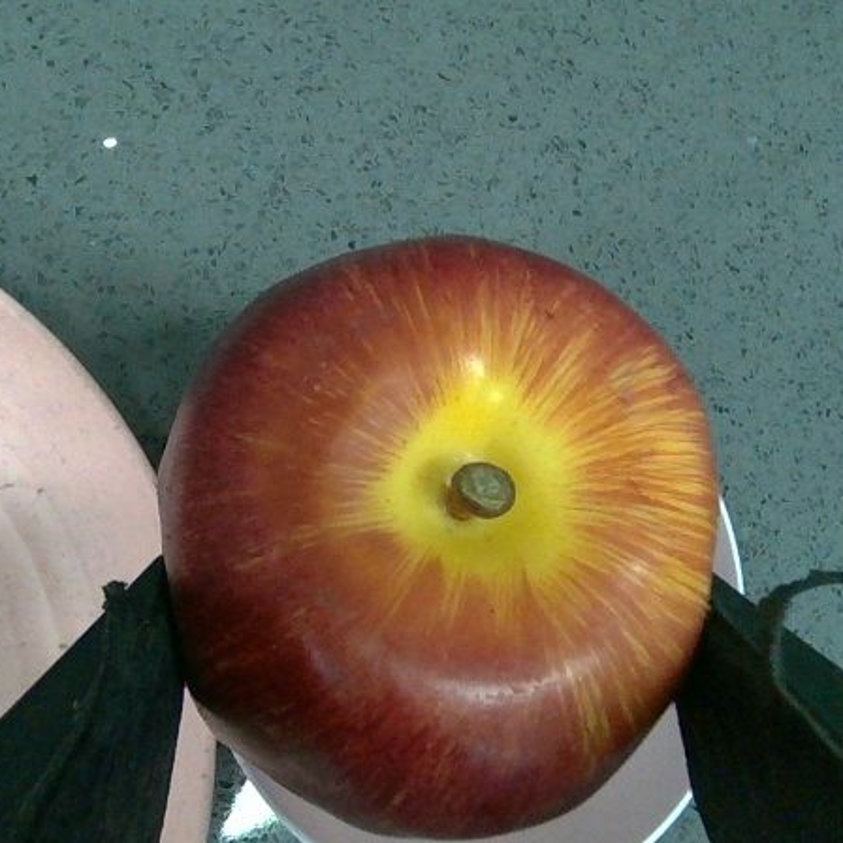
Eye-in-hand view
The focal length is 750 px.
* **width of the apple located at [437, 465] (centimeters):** 6.4
